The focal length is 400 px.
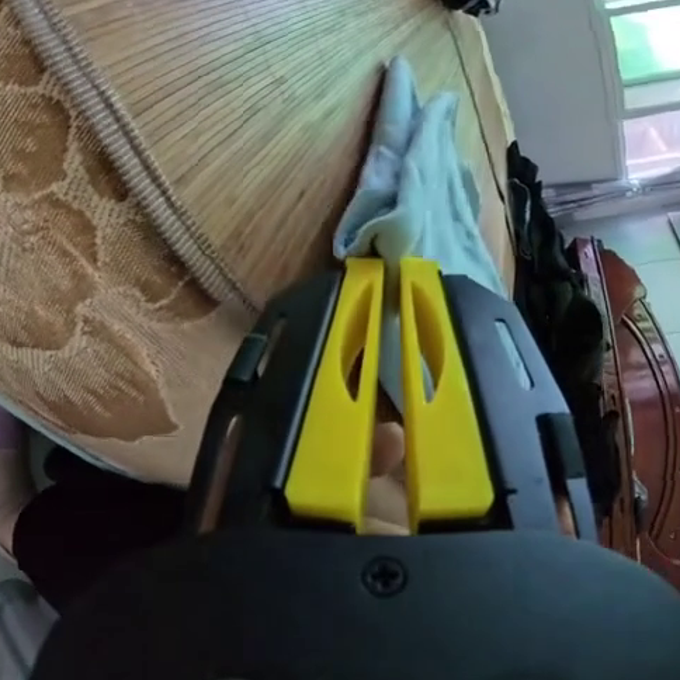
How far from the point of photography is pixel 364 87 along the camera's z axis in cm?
40.5

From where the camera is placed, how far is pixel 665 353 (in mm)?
2074

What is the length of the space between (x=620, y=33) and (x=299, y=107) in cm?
348.2

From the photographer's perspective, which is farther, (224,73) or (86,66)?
(224,73)

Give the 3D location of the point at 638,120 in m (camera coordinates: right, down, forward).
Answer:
(2.549, -1.799, 2.407)

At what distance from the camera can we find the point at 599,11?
1.833 metres

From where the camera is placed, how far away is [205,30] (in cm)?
20.7

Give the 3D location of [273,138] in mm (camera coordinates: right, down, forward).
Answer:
(-54, -150, 274)

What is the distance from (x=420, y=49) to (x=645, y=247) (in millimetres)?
3286

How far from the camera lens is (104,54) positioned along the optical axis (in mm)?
152

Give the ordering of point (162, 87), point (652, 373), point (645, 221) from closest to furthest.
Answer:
point (162, 87) → point (652, 373) → point (645, 221)

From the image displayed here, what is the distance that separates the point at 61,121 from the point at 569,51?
3.425 meters

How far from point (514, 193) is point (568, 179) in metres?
2.405

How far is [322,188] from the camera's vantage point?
1.063 feet

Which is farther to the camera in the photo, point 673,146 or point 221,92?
point 673,146

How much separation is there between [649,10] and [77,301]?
3779mm

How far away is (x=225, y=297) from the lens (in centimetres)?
23.0

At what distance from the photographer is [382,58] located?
458 millimetres

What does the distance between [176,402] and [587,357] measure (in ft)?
4.092

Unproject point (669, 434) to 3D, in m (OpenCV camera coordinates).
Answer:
(1.890, 0.647, 1.807)

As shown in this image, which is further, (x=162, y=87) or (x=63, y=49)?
(x=162, y=87)

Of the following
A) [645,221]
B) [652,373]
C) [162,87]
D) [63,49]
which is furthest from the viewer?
[645,221]

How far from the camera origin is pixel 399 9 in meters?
0.532
